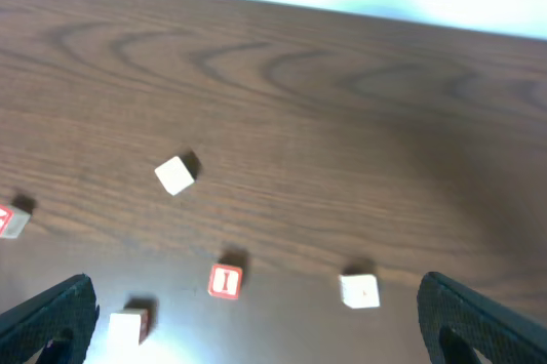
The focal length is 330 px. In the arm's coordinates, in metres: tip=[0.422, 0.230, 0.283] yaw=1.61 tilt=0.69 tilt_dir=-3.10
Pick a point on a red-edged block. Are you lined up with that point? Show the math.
Red-edged block: pixel (226, 278)
Where the gripper would land if it went straight down: (253, 274)
Gap right in the picture ≈ -0.028 m
Gap up in the picture ≈ -0.003 m
Picture right, in the arm's axes = (cos(yaw), sin(yaw)) = (cos(1.61), sin(1.61)) = (-0.039, 0.999)
Picture up, in the arm's axes = (-sin(yaw), cos(yaw)) = (-0.999, -0.039)
Move = gap right × picture right + gap up × picture up = -0.028 × (-0.039, 0.999) + (-0.003) × (-0.999, -0.039) = (0.004, -0.028) m
Target = tip + move = (0.422, 0.230) + (0.004, -0.028) = (0.426, 0.202) m
Length of the move = √(0.004² + (-0.028)²) = 0.028 m
Lined up (within 0.02 m)? 0.028 ≥ 0.02, so no
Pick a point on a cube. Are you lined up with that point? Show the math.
Cube: pixel (360, 295)
Where the gripper would land if it went straight down: (253, 274)
Gap right in the picture ≈ 0.111 m
Gap up in the picture ≈ -0.020 m
Picture right, in the arm's axes = (cos(yaw), sin(yaw)) = (cos(1.61), sin(1.61)) = (-0.039, 0.999)
Picture up, in the arm's axes = (-sin(yaw), cos(yaw)) = (-0.999, -0.039)
Move = gap right × picture right + gap up × picture up = 0.111 × (-0.039, 0.999) + (-0.020) × (-0.999, -0.039) = (0.016, 0.112) m
Target = tip + move = (0.422, 0.230) + (0.016, 0.112) = (0.438, 0.342) m
Length of the move = √(0.016² + 0.112²) = 0.113 m
Lined up (within 0.02 m)? 0.113 ≥ 0.02, so no
